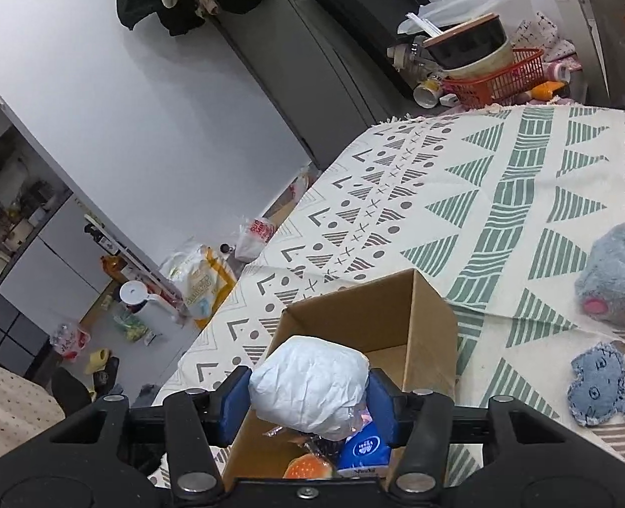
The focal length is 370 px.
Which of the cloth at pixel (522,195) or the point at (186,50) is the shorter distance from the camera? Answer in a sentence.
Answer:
Looking at the cloth at pixel (522,195) and the point at (186,50), the camera sits closer to the cloth at pixel (522,195).
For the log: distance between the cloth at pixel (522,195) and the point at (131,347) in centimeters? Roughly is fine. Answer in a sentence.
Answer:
The straight-line distance between the cloth at pixel (522,195) and the point at (131,347) is 180cm.
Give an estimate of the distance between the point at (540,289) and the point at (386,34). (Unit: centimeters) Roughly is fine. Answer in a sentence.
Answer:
The real-world distance between the point at (540,289) and the point at (386,34) is approximately 64cm.
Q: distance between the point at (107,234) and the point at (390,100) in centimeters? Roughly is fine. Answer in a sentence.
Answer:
As the crow flies, the point at (107,234) to the point at (390,100) is 131cm.
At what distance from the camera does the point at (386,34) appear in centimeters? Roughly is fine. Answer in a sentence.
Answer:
Along the camera's viewing axis, the point at (386,34) is 69cm out.
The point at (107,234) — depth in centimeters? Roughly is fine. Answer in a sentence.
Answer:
The distance between the lens and the point at (107,234) is 148cm.
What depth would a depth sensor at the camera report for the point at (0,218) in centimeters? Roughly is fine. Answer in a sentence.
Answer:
The distance between the lens and the point at (0,218) is 203cm.
